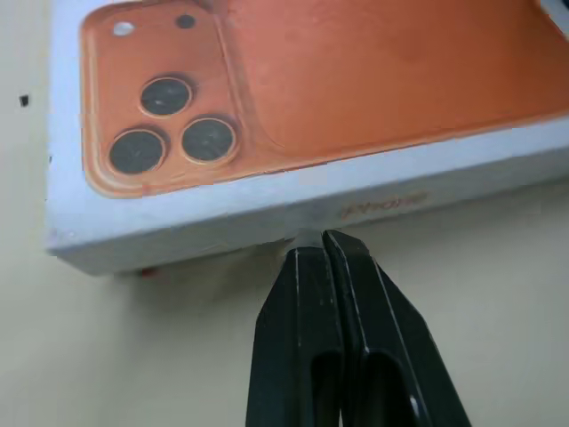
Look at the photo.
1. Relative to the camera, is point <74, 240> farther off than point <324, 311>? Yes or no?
yes
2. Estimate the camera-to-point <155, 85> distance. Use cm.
10.9 centimeters
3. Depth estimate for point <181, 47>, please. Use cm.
11.5 centimeters
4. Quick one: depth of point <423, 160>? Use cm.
10.4 centimeters
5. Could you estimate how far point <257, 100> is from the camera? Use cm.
10.8 centimeters
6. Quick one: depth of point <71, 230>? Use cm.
9.5 centimeters
